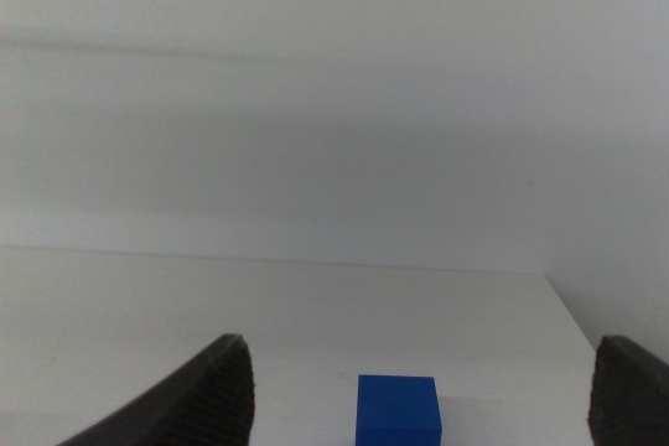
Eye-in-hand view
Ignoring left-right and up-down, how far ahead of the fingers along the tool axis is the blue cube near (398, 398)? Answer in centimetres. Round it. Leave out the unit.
19
